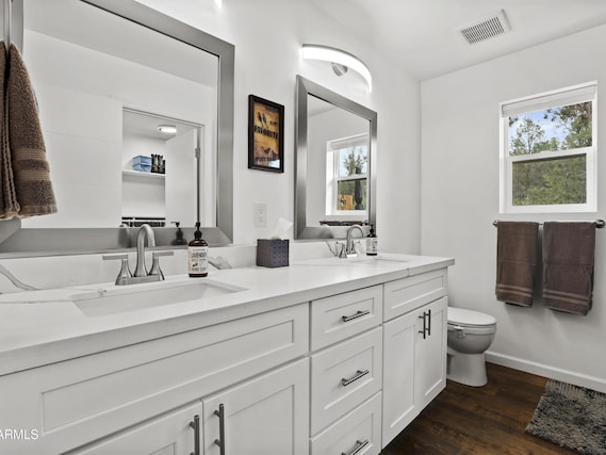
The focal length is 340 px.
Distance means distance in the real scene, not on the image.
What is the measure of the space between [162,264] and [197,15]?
1.05 meters

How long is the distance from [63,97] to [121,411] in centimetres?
96

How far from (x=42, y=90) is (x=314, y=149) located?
1.27 m

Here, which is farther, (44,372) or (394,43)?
(394,43)

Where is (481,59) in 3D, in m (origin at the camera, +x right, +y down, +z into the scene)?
(1.38, -1.29, 2.59)

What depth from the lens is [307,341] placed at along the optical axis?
1037mm

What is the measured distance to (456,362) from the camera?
228cm

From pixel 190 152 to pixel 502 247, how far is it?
2256 mm

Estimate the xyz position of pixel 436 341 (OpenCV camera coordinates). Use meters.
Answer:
(0.72, 0.61, 1.81)

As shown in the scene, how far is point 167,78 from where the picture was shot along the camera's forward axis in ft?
4.33

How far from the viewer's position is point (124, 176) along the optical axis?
1.19 metres

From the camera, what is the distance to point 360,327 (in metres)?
1.26

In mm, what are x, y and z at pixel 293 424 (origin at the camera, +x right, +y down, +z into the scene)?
(-28, 580, 994)

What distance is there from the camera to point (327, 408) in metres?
1.12

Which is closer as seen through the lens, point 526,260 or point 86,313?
point 86,313

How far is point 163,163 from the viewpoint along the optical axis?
128cm

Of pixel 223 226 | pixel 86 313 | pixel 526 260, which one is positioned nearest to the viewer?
pixel 86 313

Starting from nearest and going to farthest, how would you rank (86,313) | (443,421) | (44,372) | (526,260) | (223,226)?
(44,372)
(86,313)
(223,226)
(443,421)
(526,260)

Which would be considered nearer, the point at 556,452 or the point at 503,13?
the point at 556,452

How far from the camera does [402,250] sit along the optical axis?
273 cm

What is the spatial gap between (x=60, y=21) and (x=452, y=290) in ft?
9.55

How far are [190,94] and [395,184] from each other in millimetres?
1767

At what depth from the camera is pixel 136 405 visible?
0.68 meters
